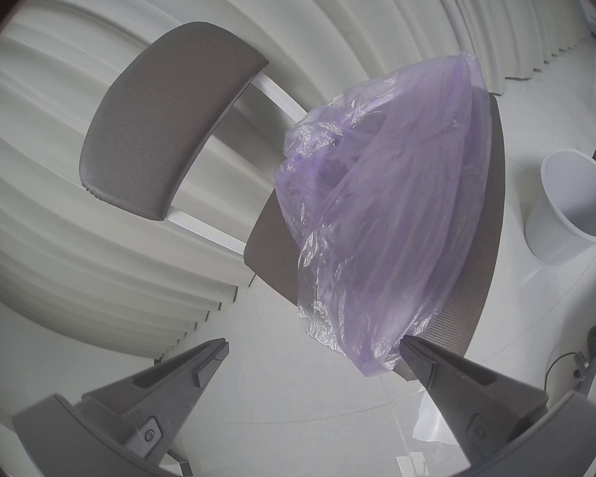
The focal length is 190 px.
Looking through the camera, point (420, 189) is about 12.4 centimetres away.
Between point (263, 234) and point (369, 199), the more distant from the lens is point (263, 234).
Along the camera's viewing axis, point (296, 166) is 24.4 centimetres out.
